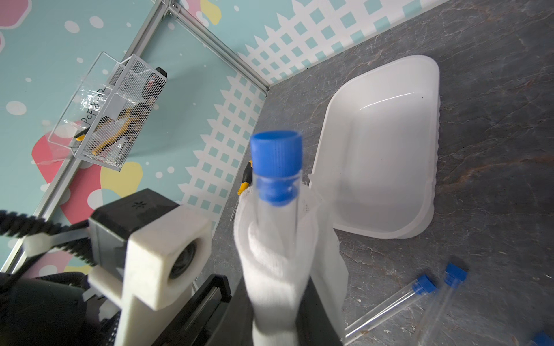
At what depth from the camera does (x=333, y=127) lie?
0.36 m

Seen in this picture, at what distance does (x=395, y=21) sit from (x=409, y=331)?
548mm

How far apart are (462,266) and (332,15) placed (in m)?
0.54

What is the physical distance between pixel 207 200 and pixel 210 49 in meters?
0.52

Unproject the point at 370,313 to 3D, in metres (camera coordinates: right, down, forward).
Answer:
(0.128, 0.177, 0.252)

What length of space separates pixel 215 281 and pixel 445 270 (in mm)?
242

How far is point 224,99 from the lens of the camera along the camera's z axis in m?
0.75

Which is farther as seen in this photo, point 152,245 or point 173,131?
point 173,131

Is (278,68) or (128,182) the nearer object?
(128,182)

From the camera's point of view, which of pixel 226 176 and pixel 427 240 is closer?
pixel 427 240

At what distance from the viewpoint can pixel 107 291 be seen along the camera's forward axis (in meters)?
0.09

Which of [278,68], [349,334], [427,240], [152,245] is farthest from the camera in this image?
[278,68]

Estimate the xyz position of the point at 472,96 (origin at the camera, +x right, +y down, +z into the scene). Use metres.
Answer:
(0.269, -0.089, 0.260)

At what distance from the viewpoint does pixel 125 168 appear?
576 mm

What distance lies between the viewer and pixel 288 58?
665 mm

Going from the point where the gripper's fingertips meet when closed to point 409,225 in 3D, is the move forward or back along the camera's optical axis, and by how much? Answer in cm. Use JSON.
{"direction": "forward", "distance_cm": 10.7}

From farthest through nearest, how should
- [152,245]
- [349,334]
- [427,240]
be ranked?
1. [349,334]
2. [427,240]
3. [152,245]

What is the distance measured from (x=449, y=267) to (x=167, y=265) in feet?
0.91

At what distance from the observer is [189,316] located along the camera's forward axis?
130 millimetres

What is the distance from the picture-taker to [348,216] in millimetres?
320

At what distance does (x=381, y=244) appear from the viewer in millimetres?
274

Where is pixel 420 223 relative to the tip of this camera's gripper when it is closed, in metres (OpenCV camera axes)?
(0.150, 0.002, 0.102)

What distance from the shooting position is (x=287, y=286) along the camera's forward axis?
0.06m

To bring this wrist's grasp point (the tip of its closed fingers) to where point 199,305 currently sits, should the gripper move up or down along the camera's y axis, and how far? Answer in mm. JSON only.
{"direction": "down", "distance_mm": 41}

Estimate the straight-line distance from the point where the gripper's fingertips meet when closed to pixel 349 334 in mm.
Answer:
252

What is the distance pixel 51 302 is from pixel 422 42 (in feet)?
1.79

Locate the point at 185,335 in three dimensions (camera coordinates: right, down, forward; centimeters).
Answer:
(-5.2, 9.4, 11.6)
